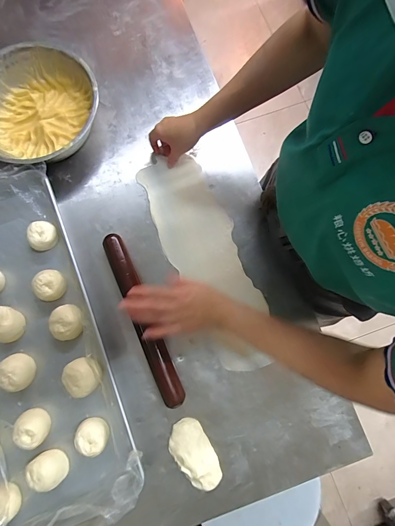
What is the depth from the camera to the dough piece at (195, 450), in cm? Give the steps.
Edges: (175, 422), (213, 490)
Actual size across the line of sight: about 13.0 cm
Size in pixels = sqrt((213 - 175)^2 + (490 - 422)^2) = 78 px
Focal length: about 300 px
Depth = focal length * actual size / size in pixels = 300 * 13.0 / 78 = 50.0 cm
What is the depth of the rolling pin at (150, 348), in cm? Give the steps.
Edges: (109, 234), (177, 407)
Actual size across the line of sight: about 34.0 cm
Size in pixels = sqrt((177 - 109)^2 + (407 - 234)^2) = 186 px
Depth = focal length * actual size / size in pixels = 300 * 34.0 / 186 = 54.8 cm
